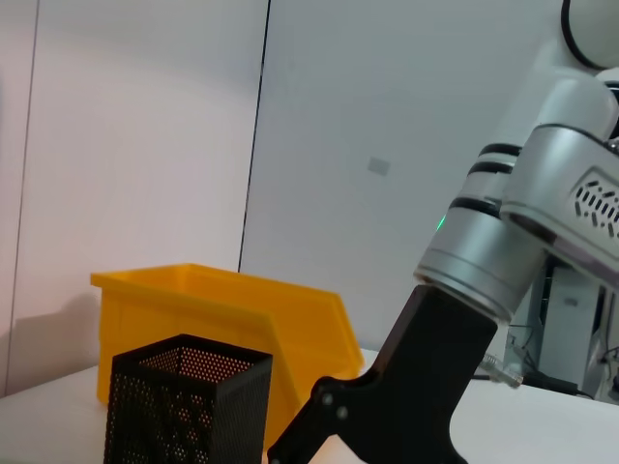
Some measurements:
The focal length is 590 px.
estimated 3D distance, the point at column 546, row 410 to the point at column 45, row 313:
0.542 m.
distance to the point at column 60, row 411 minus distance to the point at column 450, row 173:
-0.289 m.
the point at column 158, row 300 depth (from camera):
0.487 m.
